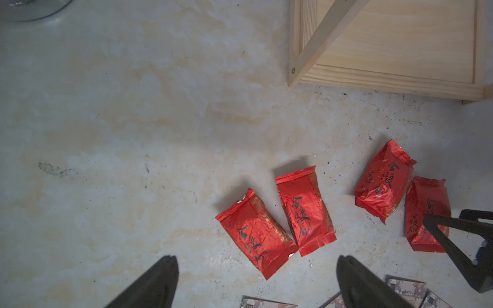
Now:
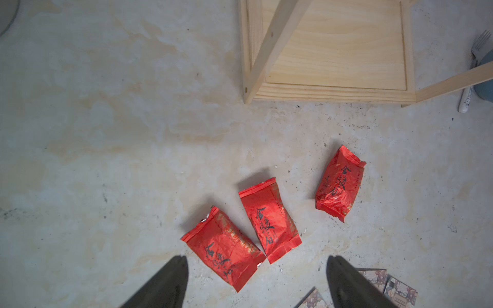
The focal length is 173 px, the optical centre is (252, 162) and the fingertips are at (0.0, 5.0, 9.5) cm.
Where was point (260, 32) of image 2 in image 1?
[314, 10]
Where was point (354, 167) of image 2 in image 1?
[403, 165]
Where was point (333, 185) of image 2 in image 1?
[378, 182]
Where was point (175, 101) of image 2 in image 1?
[220, 78]
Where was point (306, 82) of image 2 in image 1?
[359, 66]
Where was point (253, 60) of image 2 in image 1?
[305, 40]
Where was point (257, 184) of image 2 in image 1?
[295, 172]
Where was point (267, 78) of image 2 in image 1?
[318, 59]
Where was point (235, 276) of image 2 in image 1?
[265, 263]
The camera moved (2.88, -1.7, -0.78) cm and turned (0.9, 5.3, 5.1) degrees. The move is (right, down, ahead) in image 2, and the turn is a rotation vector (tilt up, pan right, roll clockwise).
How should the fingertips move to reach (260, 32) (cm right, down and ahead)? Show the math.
In image 1: (314, 10)
Lens distortion: small
Without the rotation = (314, 10) rotated by (-0.9, -5.3, -5.1) degrees = (283, 14)
Disparity in x = 283 - 260 = 23 px
Pixels from centre = 283 - 252 = 31 px
Depth = (focal length * move right - pixels from centre * move ahead) / disparity = (173 * 2.88 - 31 * (-0.78)) / 23 = (498.24 - (-24.18)) / 23 = 522.42 / 23 = 22.7 cm
Right of the camera ≈ 1.0 cm
Down from the camera ≈ -16.1 cm
Offset = (right, down, depth) - fingertips = (1.0, -16.1, 22.7) - (0.0, 5.0, 9.5) = (1.0, -21.1, 13.2) cm
Between the fingers? no
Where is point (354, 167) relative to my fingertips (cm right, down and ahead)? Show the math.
In image 1: (403, 165)
Lens distortion: small
Without the rotation = (403, 165) rotated by (-0.9, -5.3, -5.1) degrees = (377, 156)
Disparity in x = 377 - 354 = 23 px
Pixels from centre = 377 - 252 = 125 px
Depth = (focal length * move right - pixels from centre * move ahead) / disparity = (173 * 2.88 - 125 * (-0.78)) / 23 = (498.24 - (-97.5)) / 23 = 595.74 / 23 = 25.9 cm
Right of the camera ≈ 15.4 cm
Down from the camera ≈ 0.6 cm
Offset = (right, down, depth) - fingertips = (15.4, 0.6, 25.9) - (0.0, 5.0, 9.5) = (15.4, -4.4, 16.4) cm
Between the fingers? no
